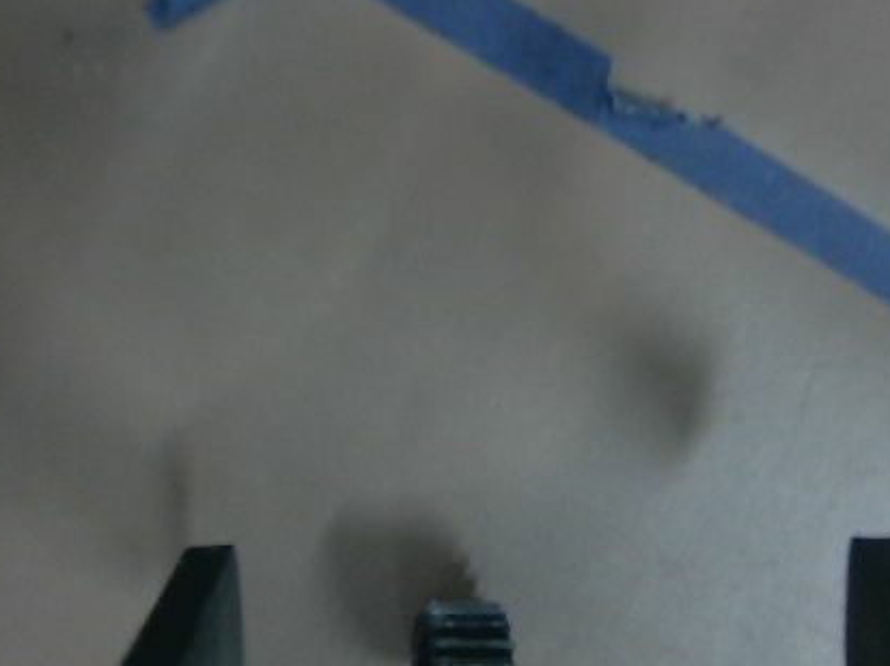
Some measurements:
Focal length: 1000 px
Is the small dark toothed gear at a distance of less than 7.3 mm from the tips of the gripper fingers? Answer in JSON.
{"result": false}
